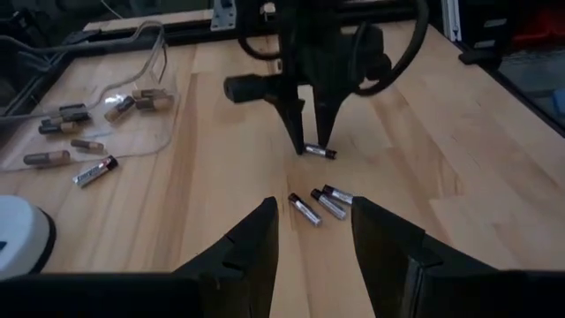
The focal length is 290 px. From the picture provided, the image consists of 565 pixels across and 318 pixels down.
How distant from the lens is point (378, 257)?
0.261 feet

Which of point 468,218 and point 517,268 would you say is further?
point 468,218

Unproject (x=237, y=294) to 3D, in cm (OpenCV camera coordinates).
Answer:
(-0.9, 2.5, 5.3)

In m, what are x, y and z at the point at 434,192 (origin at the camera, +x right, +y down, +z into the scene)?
(0.158, 0.032, 0.299)

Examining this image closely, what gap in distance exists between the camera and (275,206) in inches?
3.84

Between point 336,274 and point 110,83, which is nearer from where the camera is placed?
point 336,274

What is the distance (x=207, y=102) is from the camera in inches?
17.06

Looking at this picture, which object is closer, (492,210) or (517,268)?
(517,268)

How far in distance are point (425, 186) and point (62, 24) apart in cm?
350.3

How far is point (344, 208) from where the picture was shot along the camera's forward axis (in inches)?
11.50

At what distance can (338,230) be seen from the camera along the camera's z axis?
0.906 ft

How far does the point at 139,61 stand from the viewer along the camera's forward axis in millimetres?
539

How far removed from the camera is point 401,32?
0.556 m

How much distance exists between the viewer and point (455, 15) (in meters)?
0.524

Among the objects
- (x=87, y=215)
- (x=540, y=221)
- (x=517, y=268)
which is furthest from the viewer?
(x=87, y=215)

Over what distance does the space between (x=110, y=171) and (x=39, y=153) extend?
10.1cm

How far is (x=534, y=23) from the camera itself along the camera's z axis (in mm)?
1505

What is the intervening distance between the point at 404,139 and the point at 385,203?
0.345 ft

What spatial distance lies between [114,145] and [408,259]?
409mm

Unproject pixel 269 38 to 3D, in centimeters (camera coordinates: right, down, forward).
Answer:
(-2.9, -24.6, 57.2)

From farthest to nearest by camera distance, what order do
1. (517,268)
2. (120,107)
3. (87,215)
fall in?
(120,107) → (87,215) → (517,268)

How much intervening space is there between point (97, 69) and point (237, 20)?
0.915 feet

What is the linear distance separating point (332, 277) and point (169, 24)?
609 mm
